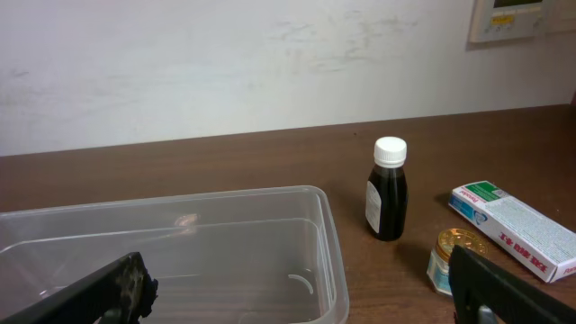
- lateral delta fingertips to the gold-lidded jar seen at (454, 237)
- Right: 14.9 cm
- How much further along its pointing direction must the tool tip go to reach the level of the gold-lidded jar seen at (454, 237)?
- About 13.5 cm
- In this wrist-cam shot, is the printed label seen at (373, 197) on the left or the right side of the fingers?
- Right
- how far do the fingers have to go forward to get to the printed label seen at (373, 197)
- About 20.1 cm
